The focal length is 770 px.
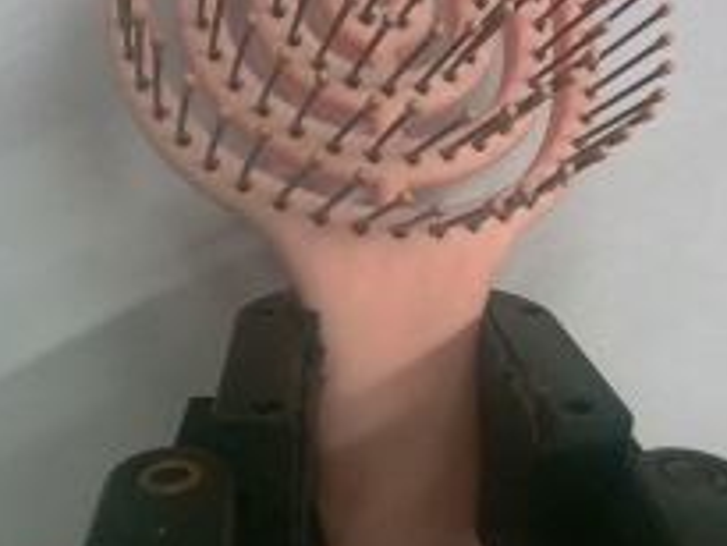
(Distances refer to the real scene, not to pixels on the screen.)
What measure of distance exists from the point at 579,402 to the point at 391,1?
0.166ft

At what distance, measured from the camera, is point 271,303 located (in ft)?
0.316

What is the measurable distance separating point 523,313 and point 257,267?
0.050 metres

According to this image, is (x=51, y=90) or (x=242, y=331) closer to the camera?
(x=242, y=331)

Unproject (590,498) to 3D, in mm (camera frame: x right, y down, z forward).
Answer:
(22, 22, 74)

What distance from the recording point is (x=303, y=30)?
0.089 metres

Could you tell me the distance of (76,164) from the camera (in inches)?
5.01

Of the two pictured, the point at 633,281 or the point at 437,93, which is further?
the point at 633,281

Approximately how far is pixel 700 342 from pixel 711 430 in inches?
0.63

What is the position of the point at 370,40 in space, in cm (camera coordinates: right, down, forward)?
(0.1, -2.6, 9.0)

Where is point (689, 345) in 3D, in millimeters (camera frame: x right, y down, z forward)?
(59, 13, 142)

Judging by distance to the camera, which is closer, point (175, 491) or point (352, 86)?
point (175, 491)

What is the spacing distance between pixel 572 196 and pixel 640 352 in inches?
1.20

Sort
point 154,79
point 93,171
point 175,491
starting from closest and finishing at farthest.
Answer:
point 175,491
point 154,79
point 93,171

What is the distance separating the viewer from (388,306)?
0.090 metres

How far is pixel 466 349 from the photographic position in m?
0.093

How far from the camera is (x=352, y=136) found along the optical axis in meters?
0.091

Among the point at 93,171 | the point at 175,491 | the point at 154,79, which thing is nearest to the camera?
the point at 175,491

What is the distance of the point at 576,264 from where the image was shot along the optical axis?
0.141 metres

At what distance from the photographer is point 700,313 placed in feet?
0.471

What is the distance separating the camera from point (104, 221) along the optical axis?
0.415ft

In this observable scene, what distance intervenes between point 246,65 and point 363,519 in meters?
0.054
